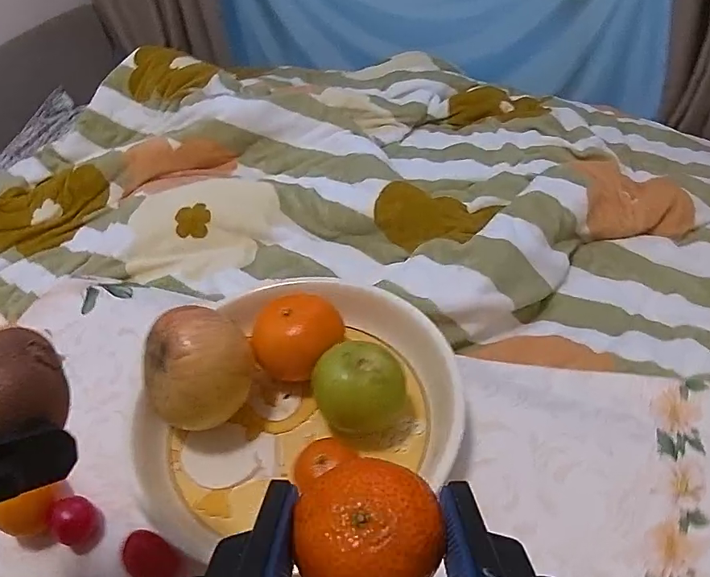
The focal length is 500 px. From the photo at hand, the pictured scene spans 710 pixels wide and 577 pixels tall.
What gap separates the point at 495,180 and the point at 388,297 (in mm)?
542

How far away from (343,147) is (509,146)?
1.006ft

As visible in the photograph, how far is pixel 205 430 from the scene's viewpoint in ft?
0.95

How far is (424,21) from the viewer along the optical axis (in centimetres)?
127.7

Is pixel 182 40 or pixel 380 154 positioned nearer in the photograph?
pixel 380 154

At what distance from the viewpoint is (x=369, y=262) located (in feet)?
2.24

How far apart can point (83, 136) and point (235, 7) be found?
2.404ft

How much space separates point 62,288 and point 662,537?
536 mm

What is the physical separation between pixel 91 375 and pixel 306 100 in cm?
73.5

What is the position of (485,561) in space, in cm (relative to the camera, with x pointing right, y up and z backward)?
(2.3, -4.8, -7.6)

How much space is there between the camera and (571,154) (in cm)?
80.8

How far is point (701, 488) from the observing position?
222 mm

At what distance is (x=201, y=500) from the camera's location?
25.4 centimetres

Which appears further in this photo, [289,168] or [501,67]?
[501,67]

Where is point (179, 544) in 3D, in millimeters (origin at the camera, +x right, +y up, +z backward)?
(-88, -122, -208)

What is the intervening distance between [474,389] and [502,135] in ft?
2.45

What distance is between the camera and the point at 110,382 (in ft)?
1.11

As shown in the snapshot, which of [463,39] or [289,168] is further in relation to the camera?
[463,39]

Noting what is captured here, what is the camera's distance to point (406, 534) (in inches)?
3.62

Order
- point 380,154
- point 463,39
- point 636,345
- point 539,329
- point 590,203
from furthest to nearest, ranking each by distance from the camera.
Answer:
point 463,39
point 380,154
point 590,203
point 539,329
point 636,345

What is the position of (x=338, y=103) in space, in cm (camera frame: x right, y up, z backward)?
(-3.5, 38.4, -97.2)

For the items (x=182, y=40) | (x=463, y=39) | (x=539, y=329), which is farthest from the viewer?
(x=182, y=40)

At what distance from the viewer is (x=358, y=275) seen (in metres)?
0.67
